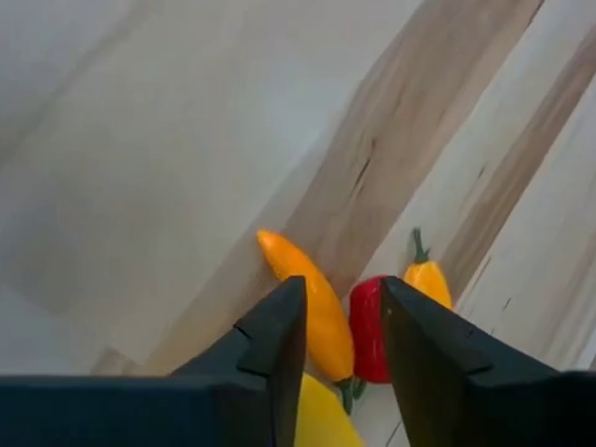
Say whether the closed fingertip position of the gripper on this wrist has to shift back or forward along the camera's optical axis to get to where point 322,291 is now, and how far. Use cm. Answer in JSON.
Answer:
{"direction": "forward", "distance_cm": 2.4}

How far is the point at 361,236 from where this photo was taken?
14.7 cm

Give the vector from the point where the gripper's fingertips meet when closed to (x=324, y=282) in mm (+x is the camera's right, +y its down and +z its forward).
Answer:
(-5, 0, 26)

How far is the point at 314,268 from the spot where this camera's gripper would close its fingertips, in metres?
0.03

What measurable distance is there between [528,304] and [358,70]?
12.6 centimetres

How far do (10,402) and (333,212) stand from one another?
0.384 feet

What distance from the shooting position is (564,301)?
0.601 feet

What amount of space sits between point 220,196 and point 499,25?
13.7cm

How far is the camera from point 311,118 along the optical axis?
0.458 ft

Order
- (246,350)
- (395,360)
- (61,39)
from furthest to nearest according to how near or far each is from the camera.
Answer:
(61,39) > (395,360) > (246,350)

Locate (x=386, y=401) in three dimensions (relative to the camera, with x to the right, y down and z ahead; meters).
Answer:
(0.034, 0.069, 0.153)

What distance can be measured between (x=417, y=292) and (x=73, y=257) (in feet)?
0.32

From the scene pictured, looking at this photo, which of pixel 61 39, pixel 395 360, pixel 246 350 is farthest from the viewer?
pixel 61 39

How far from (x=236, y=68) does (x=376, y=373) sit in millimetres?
112

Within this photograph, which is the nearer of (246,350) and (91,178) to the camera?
(246,350)

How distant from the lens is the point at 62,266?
11.7cm

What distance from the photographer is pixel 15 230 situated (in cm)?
11.3

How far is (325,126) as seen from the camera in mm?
141

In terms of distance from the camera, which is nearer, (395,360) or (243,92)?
(395,360)

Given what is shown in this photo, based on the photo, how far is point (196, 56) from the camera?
127mm

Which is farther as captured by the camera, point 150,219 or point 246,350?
point 150,219

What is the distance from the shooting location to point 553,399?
0.04 m

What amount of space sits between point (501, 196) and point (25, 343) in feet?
0.58

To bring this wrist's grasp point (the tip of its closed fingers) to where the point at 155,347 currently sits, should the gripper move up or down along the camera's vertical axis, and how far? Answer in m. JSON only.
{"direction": "down", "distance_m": 0.018}

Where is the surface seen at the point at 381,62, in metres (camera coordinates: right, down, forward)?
(0.031, -0.059, 0.148)

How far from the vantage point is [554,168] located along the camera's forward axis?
17.8 centimetres

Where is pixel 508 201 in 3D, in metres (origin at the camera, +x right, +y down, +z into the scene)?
(0.091, -0.009, 0.170)
